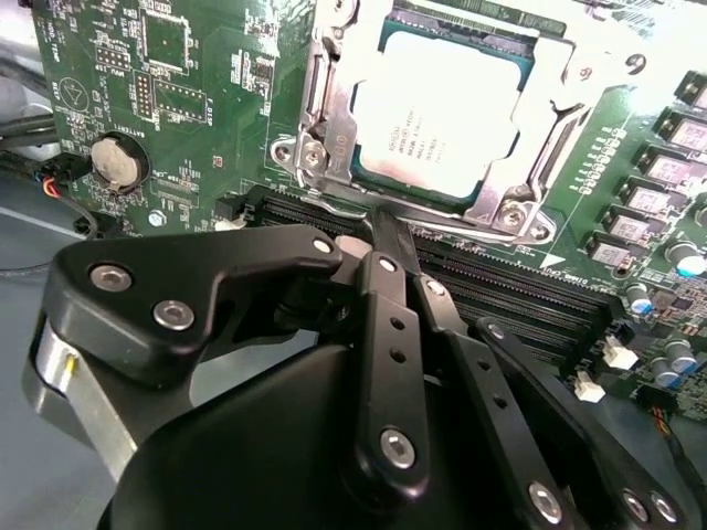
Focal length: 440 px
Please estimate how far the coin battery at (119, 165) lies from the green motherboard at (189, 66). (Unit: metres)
0.051 m

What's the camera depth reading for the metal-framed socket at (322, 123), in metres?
0.144 m

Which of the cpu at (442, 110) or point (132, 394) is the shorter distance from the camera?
point (132, 394)

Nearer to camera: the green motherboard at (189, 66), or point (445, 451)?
point (445, 451)

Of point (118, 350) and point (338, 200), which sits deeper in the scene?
point (338, 200)

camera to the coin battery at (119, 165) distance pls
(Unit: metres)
0.171 m

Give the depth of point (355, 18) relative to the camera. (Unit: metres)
0.122 m

